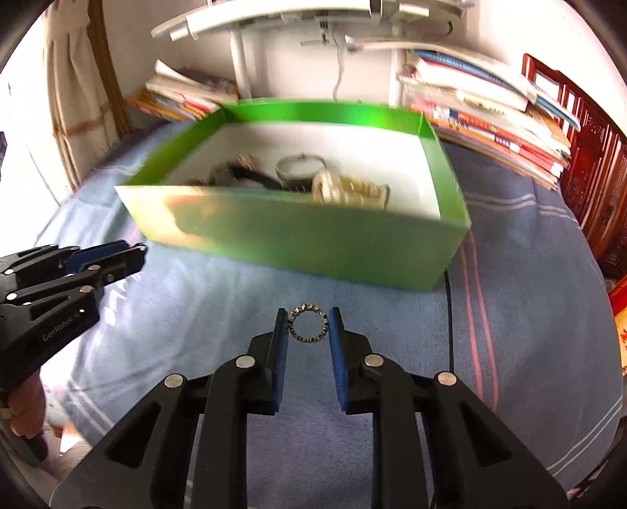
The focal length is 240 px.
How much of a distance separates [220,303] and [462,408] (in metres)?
0.169

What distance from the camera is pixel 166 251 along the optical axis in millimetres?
210

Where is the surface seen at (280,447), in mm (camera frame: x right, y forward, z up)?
(-17, 109, -115)

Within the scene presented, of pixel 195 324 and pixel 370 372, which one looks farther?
pixel 195 324

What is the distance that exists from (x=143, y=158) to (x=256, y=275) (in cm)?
38.6

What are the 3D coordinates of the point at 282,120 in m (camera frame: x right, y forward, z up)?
(-0.037, 0.284, 0.179)

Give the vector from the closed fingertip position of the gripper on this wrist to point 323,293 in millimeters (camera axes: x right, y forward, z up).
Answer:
(9, 47, 8)

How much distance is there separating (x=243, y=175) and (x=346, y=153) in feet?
0.446

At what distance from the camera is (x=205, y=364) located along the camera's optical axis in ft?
0.471

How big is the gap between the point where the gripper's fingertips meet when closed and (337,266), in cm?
5.2

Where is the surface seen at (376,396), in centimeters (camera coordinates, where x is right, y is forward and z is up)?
(2.1, 6.5, -4.5)

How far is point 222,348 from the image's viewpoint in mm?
151

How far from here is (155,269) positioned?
197 millimetres

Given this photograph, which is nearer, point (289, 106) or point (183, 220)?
point (183, 220)

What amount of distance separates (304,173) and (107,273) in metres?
0.227

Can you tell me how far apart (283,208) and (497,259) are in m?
0.203

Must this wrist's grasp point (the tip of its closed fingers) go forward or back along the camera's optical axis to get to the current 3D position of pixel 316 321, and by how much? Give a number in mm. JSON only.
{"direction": "forward", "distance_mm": 32}

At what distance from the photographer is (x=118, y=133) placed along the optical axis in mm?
406

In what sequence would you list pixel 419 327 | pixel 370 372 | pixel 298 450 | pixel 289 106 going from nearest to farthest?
pixel 370 372, pixel 298 450, pixel 419 327, pixel 289 106

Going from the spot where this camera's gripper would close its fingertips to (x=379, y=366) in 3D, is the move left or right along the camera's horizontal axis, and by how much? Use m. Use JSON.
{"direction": "right", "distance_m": 0.023}

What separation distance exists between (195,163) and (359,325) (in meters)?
0.264

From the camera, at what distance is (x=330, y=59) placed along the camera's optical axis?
1.381 ft

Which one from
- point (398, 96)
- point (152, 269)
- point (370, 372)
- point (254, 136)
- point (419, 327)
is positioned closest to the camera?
point (370, 372)

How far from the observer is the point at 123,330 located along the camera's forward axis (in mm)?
157

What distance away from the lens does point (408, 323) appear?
6.10 inches

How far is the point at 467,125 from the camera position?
28.3 centimetres
